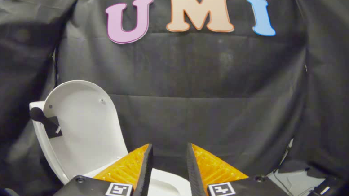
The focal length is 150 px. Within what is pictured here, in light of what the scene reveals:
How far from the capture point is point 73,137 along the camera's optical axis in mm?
421

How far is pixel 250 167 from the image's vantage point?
2.410ft

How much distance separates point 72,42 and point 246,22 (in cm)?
100.4

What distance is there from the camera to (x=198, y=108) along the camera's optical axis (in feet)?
2.352

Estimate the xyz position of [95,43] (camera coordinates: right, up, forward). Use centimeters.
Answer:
(-46.0, 35.3, 70.6)

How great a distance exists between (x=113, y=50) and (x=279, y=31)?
935 millimetres

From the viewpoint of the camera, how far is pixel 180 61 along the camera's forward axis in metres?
0.682

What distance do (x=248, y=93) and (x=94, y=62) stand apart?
85.8 cm

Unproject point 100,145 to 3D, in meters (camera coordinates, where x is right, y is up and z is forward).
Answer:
(-0.304, -0.228, 0.527)

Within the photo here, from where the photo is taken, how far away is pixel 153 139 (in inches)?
29.94

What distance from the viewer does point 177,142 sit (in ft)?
2.470

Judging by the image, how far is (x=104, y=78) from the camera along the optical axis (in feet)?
2.421

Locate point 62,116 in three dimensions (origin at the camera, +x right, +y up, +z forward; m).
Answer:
(-0.372, -0.078, 0.385)

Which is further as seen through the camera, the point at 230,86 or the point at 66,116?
the point at 230,86

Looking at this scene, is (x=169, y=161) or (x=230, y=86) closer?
(x=230, y=86)

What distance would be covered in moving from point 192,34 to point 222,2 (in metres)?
0.276

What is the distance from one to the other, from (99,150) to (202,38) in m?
0.741

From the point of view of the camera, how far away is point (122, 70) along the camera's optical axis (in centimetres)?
72.4

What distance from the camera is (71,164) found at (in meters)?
0.381

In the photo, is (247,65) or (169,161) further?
(169,161)

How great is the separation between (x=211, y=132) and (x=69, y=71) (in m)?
0.900
